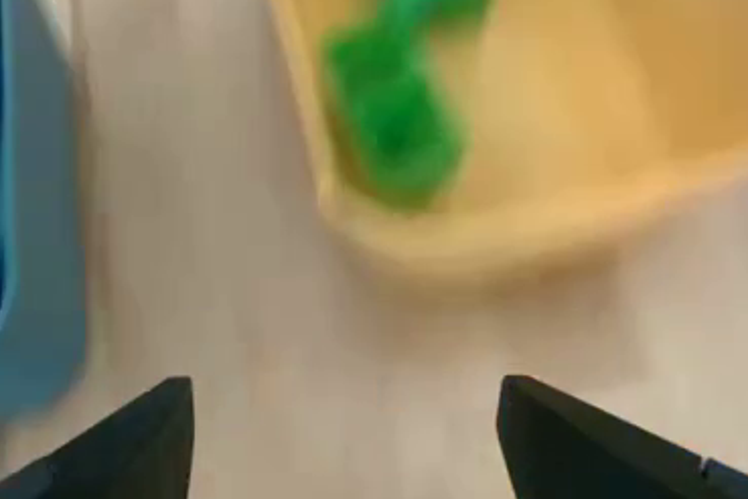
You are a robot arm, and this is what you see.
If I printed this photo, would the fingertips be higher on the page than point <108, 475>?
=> yes
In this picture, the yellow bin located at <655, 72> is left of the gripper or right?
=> right
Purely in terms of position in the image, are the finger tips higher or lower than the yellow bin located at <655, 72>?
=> lower
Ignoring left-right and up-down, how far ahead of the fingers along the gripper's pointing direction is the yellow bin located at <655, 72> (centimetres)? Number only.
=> 16.0
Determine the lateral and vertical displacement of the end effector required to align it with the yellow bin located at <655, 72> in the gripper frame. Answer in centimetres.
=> right by 12.9; up by 4.6
